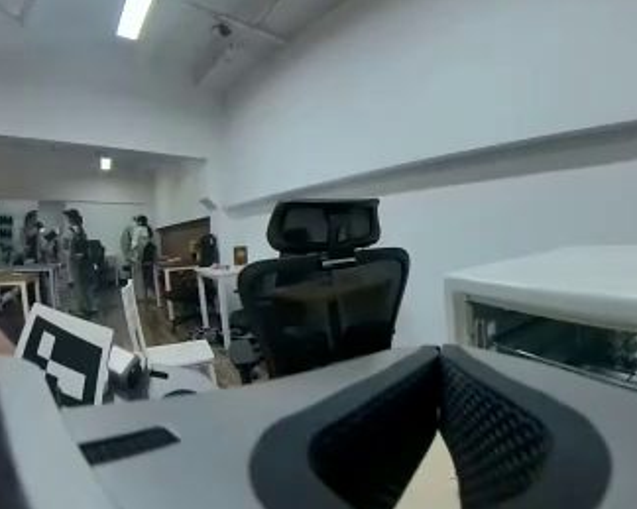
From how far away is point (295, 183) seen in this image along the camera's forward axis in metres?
2.649

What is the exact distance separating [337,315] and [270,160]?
2.384 metres

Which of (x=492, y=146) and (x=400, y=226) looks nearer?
(x=492, y=146)

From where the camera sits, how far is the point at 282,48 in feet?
9.111

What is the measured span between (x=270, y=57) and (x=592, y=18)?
3.089 m

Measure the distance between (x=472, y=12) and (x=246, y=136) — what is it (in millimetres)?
2748

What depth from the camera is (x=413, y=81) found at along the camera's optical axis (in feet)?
5.133

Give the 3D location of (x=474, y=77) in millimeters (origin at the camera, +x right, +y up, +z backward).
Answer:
(777, 953, -1246)

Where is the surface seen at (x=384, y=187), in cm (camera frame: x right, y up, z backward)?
(43.6, 45.7, -198.7)

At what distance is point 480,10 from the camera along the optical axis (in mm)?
1136

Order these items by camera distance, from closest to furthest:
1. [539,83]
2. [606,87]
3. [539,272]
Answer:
[539,272], [606,87], [539,83]

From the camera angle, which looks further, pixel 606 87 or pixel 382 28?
pixel 382 28

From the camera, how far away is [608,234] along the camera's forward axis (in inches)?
36.26

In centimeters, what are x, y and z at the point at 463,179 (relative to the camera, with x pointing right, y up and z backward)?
(80.3, 42.0, -150.8)

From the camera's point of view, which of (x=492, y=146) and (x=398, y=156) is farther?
(x=398, y=156)

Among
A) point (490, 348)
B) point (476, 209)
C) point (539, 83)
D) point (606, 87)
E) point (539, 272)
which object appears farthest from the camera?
point (476, 209)

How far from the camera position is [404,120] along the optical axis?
5.460ft

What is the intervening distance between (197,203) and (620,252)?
4.741 m

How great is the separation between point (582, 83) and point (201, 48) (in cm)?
388.4

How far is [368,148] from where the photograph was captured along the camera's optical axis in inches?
75.93

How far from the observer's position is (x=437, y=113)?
146.8cm

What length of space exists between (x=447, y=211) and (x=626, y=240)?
3.297 feet

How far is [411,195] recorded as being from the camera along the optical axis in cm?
181.4
